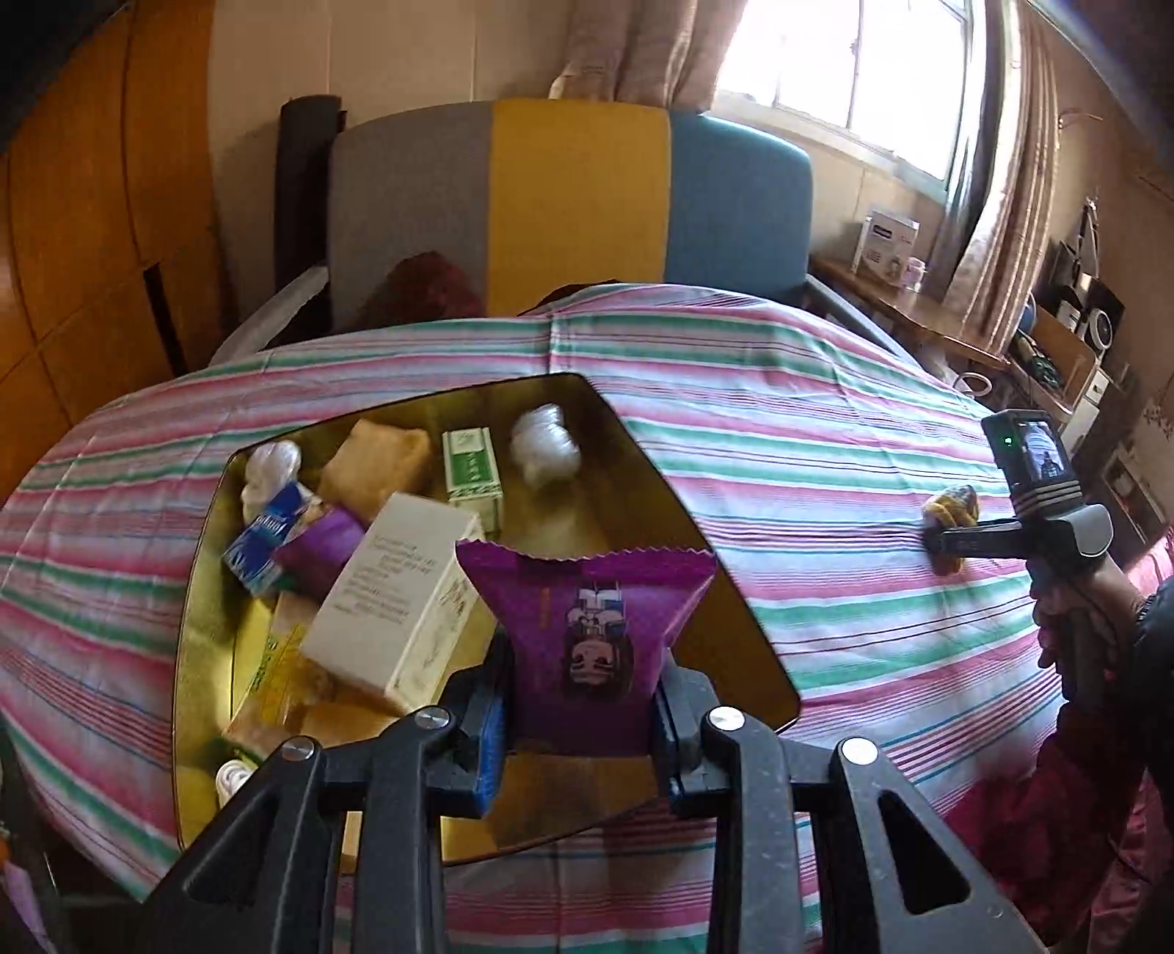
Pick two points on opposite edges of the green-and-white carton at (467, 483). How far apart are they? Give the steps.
Actual span ~ 3.4 cm
Edge pixels: (445, 485), (501, 481)
Span in the image = sqrt((501 - 445)**2 + (485 - 481)**2) = 56 px
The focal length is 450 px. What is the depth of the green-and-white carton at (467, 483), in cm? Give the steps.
Distance from the camera = focal length * actual span / span in the image = 450 * 3.4 / 56 = 27.3 cm
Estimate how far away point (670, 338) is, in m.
0.47
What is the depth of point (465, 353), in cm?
44.7
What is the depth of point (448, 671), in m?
0.22
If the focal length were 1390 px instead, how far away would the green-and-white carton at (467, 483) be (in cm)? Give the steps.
Distance from the camera = focal length * actual span / span in the image = 1390 * 3.4 / 56 = 84.4 cm
